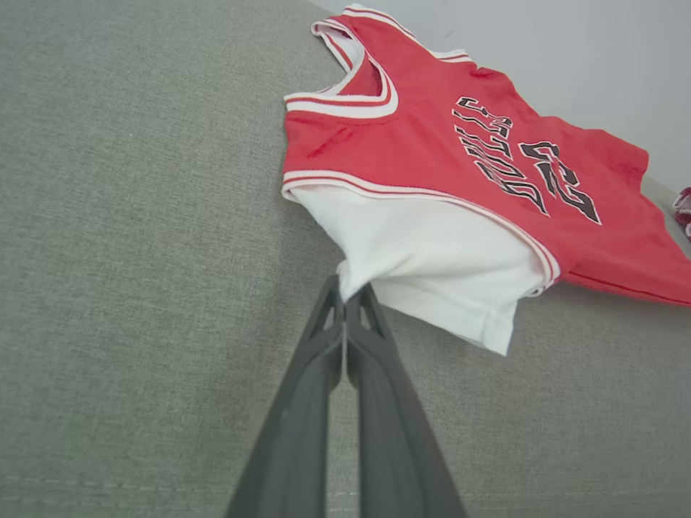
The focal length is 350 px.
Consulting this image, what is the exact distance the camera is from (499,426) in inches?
6.94

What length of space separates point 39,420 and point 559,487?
0.228 m

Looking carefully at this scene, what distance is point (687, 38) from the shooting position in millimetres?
567

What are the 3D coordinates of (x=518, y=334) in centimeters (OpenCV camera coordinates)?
(9.8, 4.3, 20.2)

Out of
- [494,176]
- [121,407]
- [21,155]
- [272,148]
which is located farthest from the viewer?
[494,176]

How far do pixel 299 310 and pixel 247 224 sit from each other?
0.048 meters

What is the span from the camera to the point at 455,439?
0.164 metres

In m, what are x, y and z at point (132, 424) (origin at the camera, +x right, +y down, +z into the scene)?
(-0.073, 0.057, 0.119)

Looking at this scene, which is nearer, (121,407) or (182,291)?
(121,407)

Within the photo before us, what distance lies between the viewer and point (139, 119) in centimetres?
17.0

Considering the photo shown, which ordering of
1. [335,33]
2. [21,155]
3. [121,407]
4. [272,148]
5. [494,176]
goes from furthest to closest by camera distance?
[335,33], [494,176], [272,148], [21,155], [121,407]

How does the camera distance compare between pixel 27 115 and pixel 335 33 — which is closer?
pixel 27 115

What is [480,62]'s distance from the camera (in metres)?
0.595

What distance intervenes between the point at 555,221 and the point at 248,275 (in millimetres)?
223

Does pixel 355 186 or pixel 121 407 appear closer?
pixel 121 407

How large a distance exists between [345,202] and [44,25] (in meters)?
0.199

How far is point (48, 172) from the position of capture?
0.141 m

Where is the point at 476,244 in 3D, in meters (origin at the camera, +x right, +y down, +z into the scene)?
(0.059, -0.006, 0.159)

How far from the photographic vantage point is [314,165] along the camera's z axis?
0.185 meters

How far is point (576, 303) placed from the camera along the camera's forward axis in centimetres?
23.7

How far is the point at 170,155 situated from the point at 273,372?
114mm

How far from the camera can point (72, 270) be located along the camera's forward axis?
12.9cm

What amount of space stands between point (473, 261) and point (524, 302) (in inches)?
3.33
